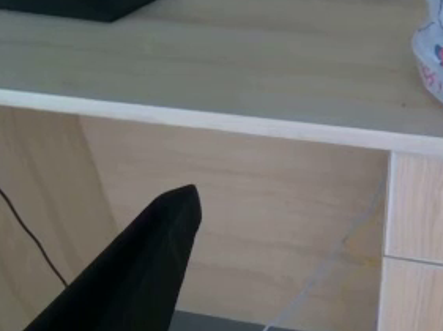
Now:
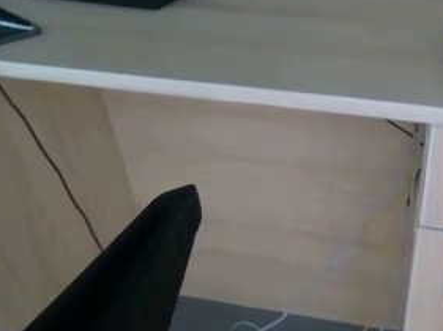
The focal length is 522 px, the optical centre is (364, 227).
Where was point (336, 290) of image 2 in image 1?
[320, 304]
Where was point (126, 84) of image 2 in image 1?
[67, 107]
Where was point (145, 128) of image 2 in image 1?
[119, 140]
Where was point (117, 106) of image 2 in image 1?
[89, 117]
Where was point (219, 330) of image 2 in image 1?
out of view
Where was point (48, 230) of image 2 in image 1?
[15, 247]
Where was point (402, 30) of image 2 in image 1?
[370, 44]
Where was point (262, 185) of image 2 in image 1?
[240, 197]
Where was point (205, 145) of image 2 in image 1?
[181, 157]
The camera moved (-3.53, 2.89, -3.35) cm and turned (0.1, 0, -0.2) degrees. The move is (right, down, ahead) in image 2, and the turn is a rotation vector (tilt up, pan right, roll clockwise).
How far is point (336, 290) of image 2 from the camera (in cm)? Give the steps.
In image 1: (320, 304)
Lens distortion: small
Corrected for the turn = (320, 304) rotated by (-0.1, 0, 0.2) degrees = (320, 305)
Disparity in x = 320 − 336 = -16 px
Pixels from centre = 320 − 364 = -44 px
Depth = (focal length × move right − pixels from centre × move ahead) / disparity = (522 × (-3.53) − (-44) × (-3.35)) / (-16) = (-1842.66 − 147.4) / (-16) = -1990.06 / (-16) = 124.4 cm
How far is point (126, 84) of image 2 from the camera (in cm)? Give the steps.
In image 1: (67, 107)
Lens distortion: small
Corrected for the turn = (67, 107) rotated by (-0.1, 0, 0.2) degrees = (68, 107)
Disparity in x = 68 − 126 = -58 px
Pixels from centre = 68 − 364 = -296 px
Depth = (focal length × move right − pixels from centre × move ahead) / disparity = (522 × (-3.53) − (-296) × (-3.35)) / (-58) = (-1842.66 − 991.6) / (-58) = -2834.26 / (-58) = 48.9 cm
